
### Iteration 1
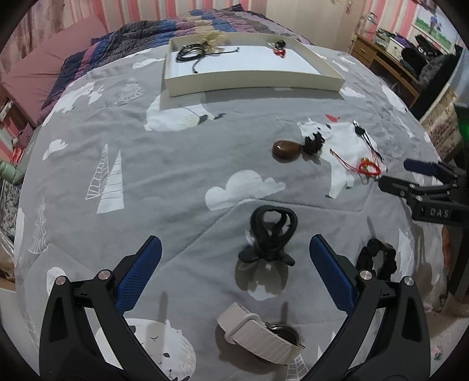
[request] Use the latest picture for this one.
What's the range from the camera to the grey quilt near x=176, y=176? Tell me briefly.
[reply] Around 18.0 cm.
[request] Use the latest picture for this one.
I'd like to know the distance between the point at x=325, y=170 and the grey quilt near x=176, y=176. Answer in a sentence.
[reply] They're about 16.9 cm apart.

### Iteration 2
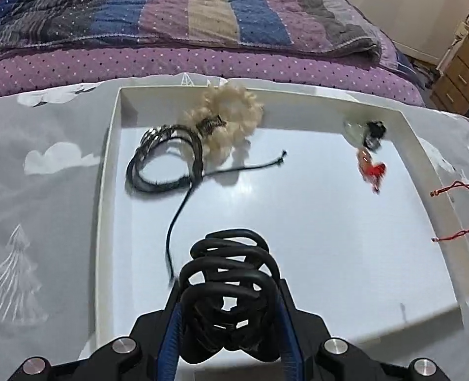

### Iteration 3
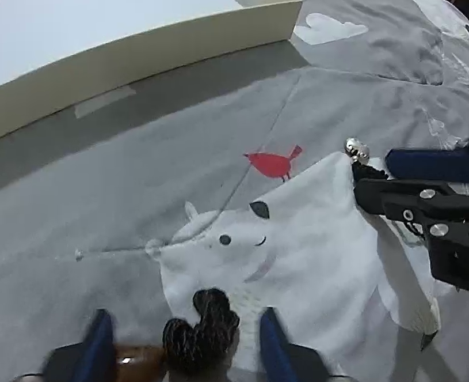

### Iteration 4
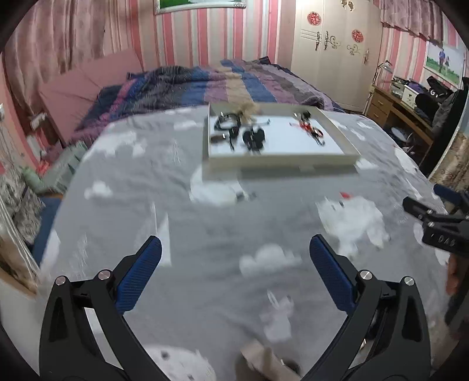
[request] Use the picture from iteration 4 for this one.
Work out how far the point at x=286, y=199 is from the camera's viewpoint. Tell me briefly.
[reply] Estimated at 28.1 cm.
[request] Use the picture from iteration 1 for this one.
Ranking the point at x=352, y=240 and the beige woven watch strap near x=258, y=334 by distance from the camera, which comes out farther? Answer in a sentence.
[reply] The point at x=352, y=240 is deeper.
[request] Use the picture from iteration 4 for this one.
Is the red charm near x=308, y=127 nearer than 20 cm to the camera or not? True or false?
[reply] False.
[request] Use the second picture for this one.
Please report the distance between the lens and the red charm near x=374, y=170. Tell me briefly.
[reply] Maybe 29.8 cm.
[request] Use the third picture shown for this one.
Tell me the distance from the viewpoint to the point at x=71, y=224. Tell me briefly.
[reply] 13.9 cm.
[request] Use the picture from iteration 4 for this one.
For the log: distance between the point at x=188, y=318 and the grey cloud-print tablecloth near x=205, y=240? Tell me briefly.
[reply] About 10.5 cm.
